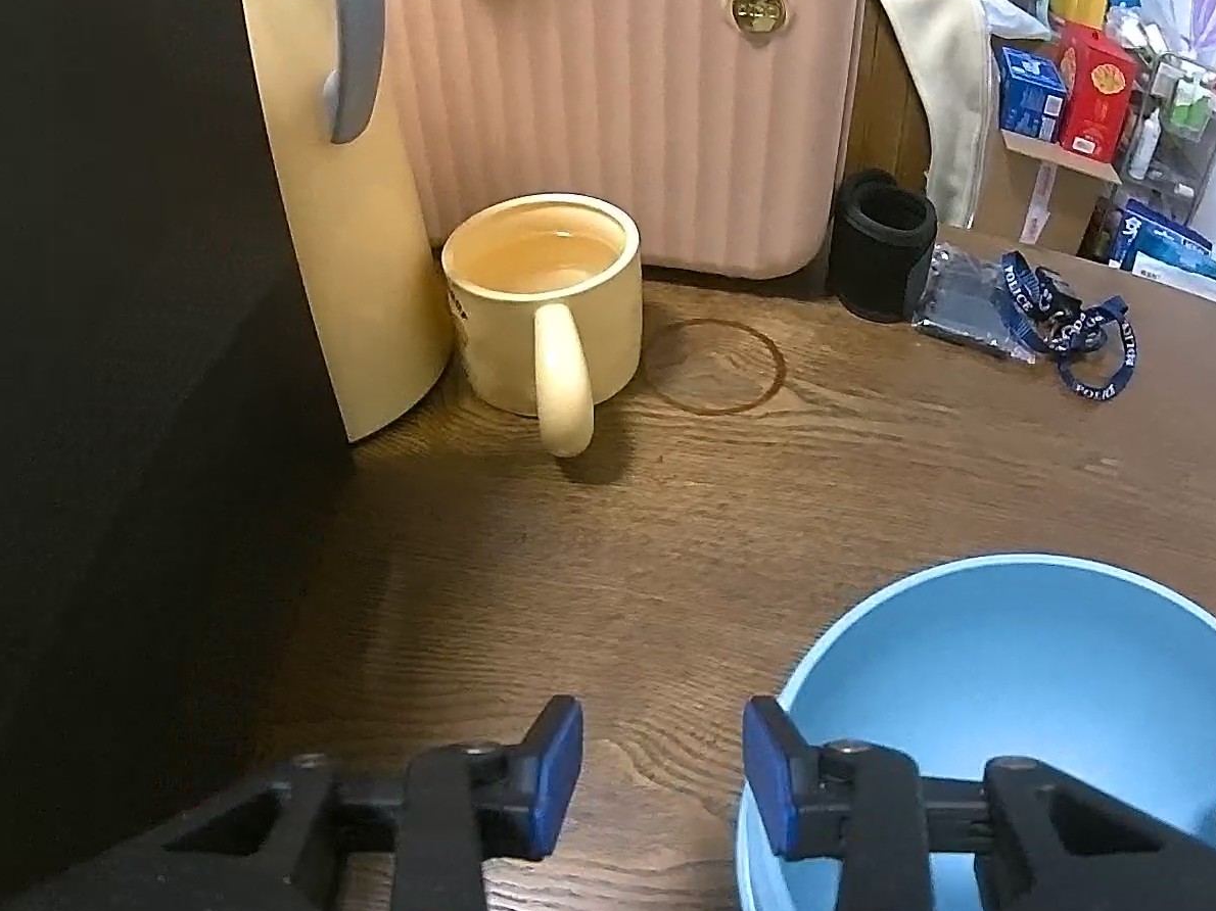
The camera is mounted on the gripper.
**For the yellow mug at pixel 545,316 to have a smaller x coordinate than the yellow kettle at pixel 340,150, which way must the x-axis increase across the image: left or right?**
left

**From the camera's viewpoint, should the blue lanyard at pixel 1076,324 be moved left or right to close the sideways gap to the yellow mug at pixel 545,316?**
left

**After a horizontal flip of the picture, would the dark panel at pixel 55,354 sit further to the left or right than the black cylinder at pixel 883,244?**
right

**Suppose a gust pushed the yellow kettle at pixel 340,150 leftward in the camera's view. Would that bring it nearer to the blue lanyard at pixel 1076,324 side to side?**
no

**From the camera's view, can you rule out the black cylinder at pixel 883,244 being to the right of the dark panel at pixel 55,354?**
no

